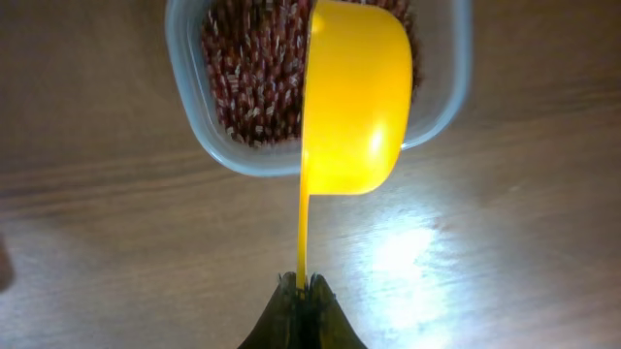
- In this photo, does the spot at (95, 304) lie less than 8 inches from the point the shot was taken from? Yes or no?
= No.
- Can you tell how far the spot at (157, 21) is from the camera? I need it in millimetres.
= 216
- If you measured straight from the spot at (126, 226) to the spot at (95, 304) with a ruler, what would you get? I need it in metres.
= 0.081
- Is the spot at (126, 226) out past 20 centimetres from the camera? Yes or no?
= Yes.
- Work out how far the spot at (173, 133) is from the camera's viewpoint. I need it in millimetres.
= 238
